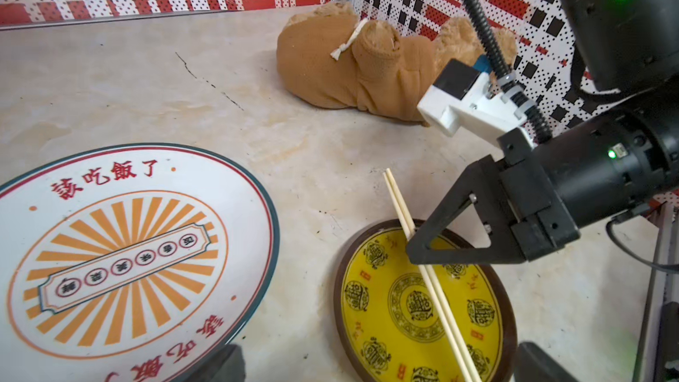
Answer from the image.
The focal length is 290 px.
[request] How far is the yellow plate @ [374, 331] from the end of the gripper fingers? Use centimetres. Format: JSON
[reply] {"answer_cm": 13.7}
